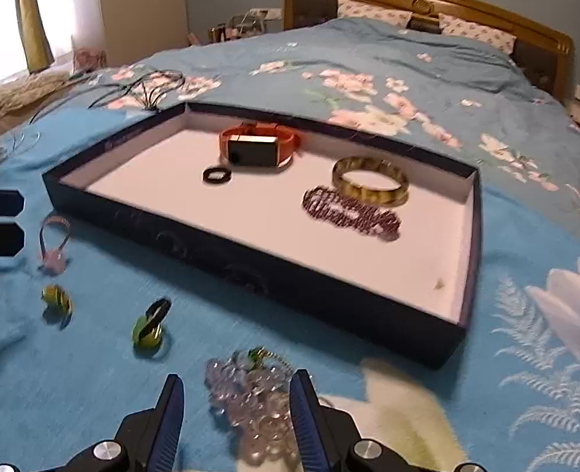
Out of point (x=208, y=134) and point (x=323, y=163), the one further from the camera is point (x=208, y=134).
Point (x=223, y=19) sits 242 centimetres from the camera.
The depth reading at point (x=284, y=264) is 16 centimetres.
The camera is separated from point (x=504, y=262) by 22 centimetres.
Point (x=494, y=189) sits 29 centimetres from the camera.
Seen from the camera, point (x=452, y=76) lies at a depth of 127 centimetres.
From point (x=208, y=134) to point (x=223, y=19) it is 265 centimetres.
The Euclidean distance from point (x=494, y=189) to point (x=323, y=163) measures 16 centimetres.
